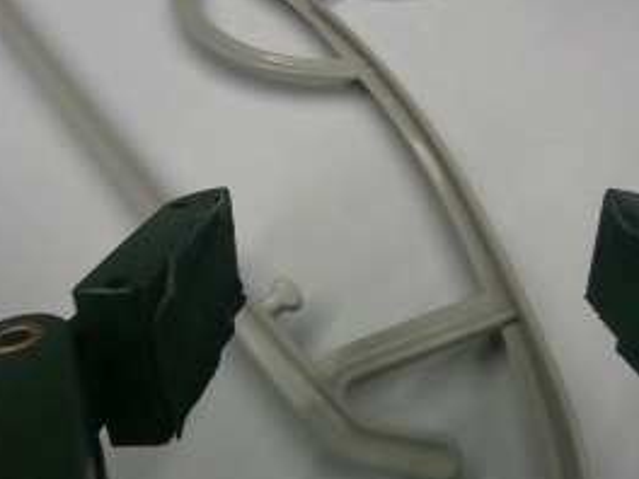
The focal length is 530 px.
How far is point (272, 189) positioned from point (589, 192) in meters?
0.106

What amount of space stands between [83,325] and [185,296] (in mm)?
15

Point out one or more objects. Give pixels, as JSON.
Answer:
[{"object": "hanger", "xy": [446, 197]}]

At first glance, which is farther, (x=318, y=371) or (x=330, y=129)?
(x=330, y=129)

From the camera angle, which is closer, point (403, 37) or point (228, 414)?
point (228, 414)

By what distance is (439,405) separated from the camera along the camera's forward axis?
137mm

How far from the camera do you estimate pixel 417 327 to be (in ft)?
0.489

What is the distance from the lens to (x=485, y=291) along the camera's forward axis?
0.152 metres

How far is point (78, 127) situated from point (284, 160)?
0.082 meters

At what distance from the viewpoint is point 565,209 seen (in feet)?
0.533

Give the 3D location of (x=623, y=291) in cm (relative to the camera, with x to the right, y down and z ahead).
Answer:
(5.4, 0.9, 8.8)

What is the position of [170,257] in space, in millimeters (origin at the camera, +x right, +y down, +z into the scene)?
(-23, 3, 84)

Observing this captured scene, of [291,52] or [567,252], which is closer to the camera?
[567,252]

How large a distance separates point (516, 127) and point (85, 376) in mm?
160

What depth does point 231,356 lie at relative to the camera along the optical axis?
0.153 m

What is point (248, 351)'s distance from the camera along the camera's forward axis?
153mm

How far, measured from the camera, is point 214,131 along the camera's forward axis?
19.8cm

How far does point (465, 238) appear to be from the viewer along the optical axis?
0.162 m
